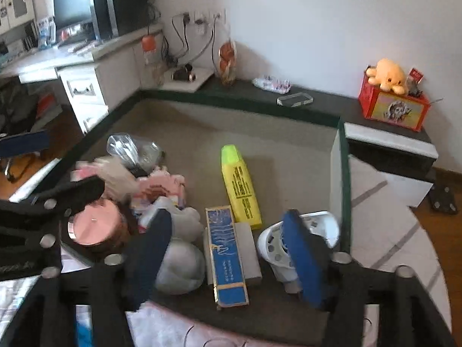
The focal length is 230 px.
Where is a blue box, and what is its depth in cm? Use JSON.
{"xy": [229, 283], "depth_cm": 13.0}
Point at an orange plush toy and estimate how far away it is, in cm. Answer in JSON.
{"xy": [388, 76], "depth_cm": 75.4}
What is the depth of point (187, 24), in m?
1.073
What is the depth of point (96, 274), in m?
0.063
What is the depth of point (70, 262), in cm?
17.2
